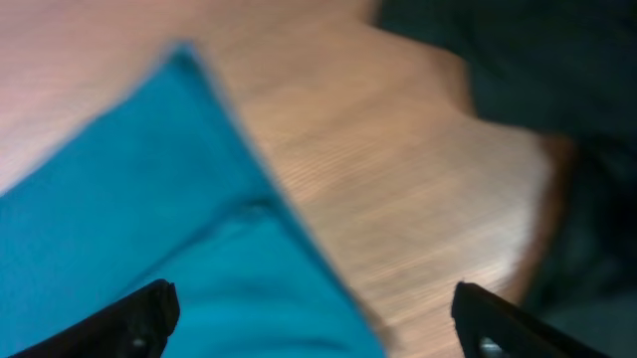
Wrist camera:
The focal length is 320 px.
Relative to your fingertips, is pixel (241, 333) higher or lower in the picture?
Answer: lower
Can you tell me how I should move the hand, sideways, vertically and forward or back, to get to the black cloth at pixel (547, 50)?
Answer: 16.0cm to the right, 6.0cm up, 16.9cm forward
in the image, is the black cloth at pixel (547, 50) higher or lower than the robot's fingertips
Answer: higher
